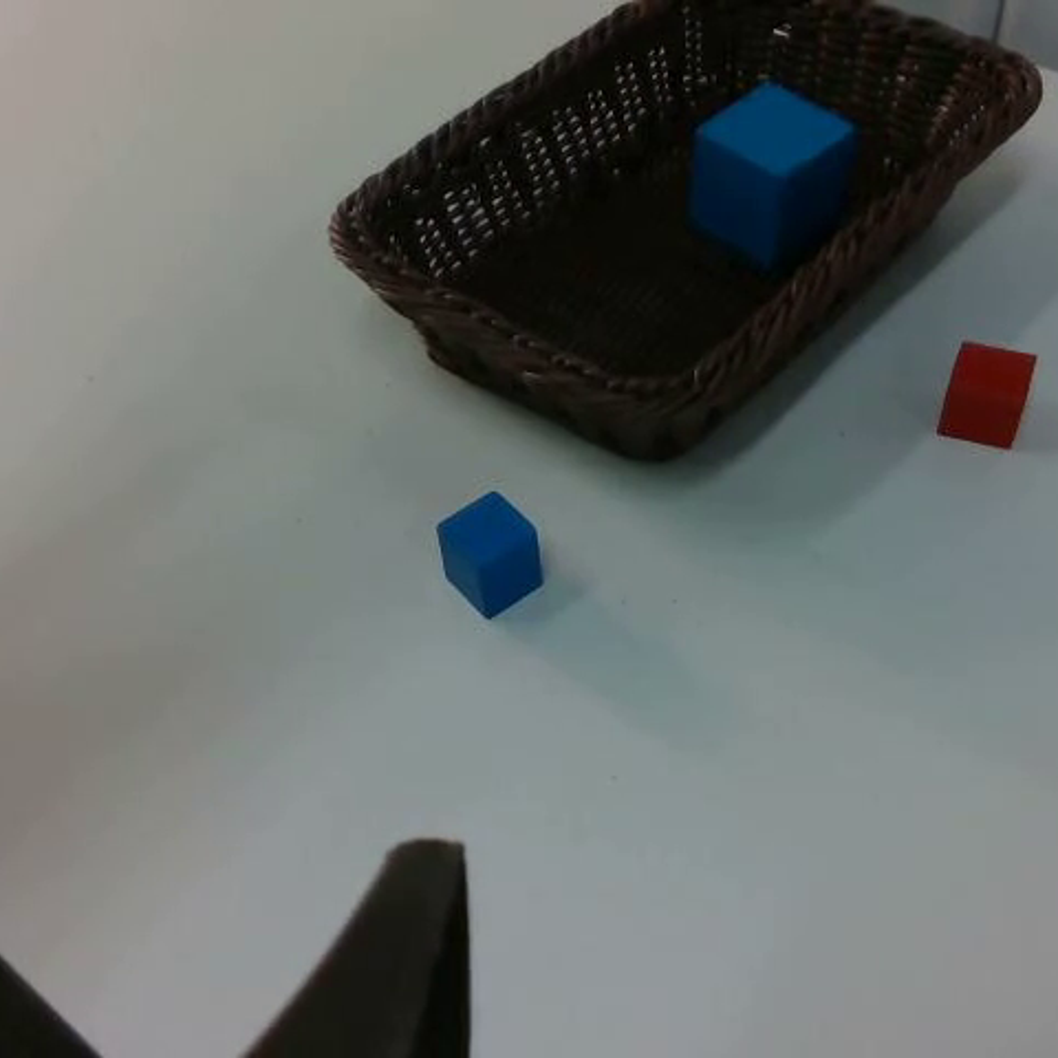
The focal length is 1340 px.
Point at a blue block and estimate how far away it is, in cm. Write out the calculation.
Position in the image: (774, 155)
Edge pixels: (694, 137), (843, 214)
Size in pixels = √((843 - 694)² + (214 - 137)²) = 168 px
Actual size ≈ 7.8 cm
Distance = focal length × actual size / size in pixels = 1340 × 7.8 / 168 = 62.2 cm
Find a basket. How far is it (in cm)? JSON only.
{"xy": [530, 236], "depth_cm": 63.6}
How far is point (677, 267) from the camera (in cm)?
62.0
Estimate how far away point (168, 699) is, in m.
0.49
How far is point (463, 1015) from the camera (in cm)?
10.7
